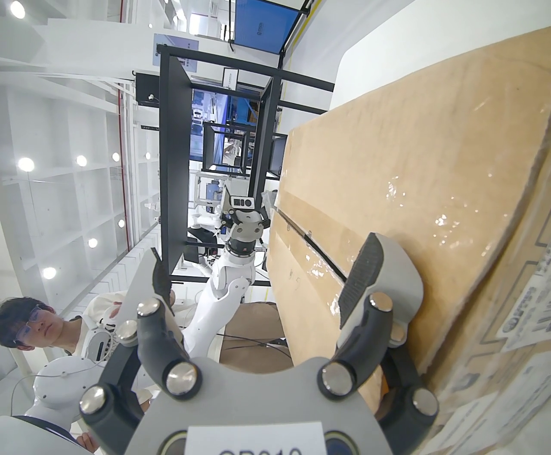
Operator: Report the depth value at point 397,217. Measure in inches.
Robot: 3.6 inches
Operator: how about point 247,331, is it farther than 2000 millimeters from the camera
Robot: no
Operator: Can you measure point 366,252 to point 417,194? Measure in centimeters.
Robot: 3.1 centimeters
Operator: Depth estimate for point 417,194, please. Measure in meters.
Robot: 0.082 meters
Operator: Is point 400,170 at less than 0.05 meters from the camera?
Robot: no
